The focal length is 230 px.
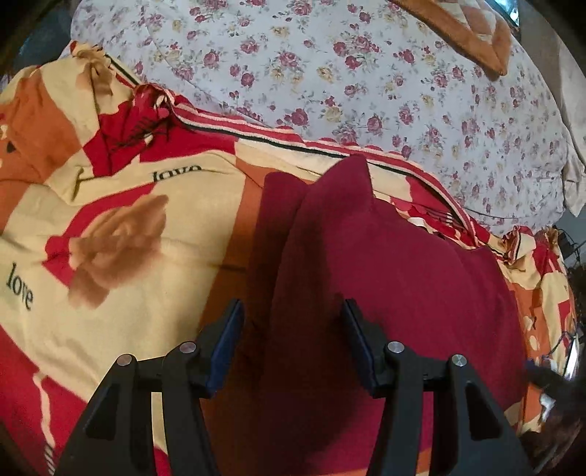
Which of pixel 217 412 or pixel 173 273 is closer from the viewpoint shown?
pixel 217 412

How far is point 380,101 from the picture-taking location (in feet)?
0.866

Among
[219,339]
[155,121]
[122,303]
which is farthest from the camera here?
[155,121]

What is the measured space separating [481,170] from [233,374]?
50.8 centimetres

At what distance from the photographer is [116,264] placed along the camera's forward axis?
12.9 centimetres

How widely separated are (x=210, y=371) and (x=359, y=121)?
332mm

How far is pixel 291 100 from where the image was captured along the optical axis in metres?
0.264

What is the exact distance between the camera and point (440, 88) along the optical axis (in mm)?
247

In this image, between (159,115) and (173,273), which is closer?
(173,273)

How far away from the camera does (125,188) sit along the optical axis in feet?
0.587

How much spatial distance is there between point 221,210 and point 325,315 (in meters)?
0.131

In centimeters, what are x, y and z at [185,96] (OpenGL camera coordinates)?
(-15.6, 21.6, -24.5)

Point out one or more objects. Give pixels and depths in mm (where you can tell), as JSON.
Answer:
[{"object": "printed blanket", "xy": [121, 234], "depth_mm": 143}, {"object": "floral bedsheet", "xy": [366, 84], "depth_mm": 251}, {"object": "maroon garment", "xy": [385, 278]}]

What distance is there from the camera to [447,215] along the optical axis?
13.07 inches

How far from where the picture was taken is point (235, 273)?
16.0 centimetres

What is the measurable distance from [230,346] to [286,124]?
0.289 meters

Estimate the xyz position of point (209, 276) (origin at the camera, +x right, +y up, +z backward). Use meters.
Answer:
(-0.059, -0.022, -0.151)

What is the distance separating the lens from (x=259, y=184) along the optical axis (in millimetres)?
230
